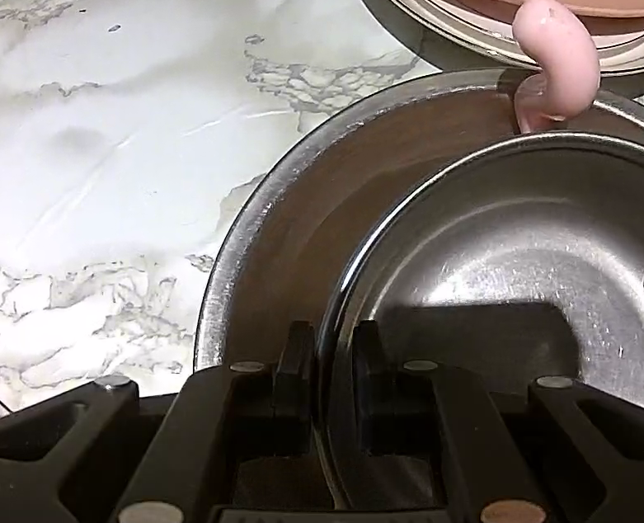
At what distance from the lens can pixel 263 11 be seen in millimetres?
277

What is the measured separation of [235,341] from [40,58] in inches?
7.81

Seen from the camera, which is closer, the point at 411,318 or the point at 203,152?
the point at 411,318

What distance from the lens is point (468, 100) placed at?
18.2cm

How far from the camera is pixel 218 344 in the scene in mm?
168

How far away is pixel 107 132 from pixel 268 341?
0.457 feet

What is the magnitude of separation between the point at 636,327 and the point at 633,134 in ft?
0.21

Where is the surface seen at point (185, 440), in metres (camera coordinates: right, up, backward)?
(-0.019, -0.025, -0.082)

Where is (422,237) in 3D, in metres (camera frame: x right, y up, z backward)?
(0.026, 0.006, -0.162)

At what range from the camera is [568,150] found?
152 mm

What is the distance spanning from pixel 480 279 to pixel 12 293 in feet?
0.61

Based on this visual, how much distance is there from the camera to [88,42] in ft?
0.91

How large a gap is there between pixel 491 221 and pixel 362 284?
4.4cm

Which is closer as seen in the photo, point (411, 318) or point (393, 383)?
point (393, 383)

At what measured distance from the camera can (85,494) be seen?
0.236 feet

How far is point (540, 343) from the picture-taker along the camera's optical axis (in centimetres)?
17.7

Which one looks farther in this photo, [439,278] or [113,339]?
[113,339]

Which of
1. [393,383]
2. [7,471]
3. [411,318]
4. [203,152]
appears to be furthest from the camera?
[203,152]

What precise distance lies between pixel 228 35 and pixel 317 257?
0.15 metres

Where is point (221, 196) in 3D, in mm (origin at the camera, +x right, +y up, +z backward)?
(-41, 26, -246)

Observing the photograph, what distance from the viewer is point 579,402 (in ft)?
0.30

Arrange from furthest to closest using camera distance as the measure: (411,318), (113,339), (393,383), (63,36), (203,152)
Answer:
(63,36) → (203,152) → (113,339) → (411,318) → (393,383)

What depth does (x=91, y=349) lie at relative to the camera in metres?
0.23
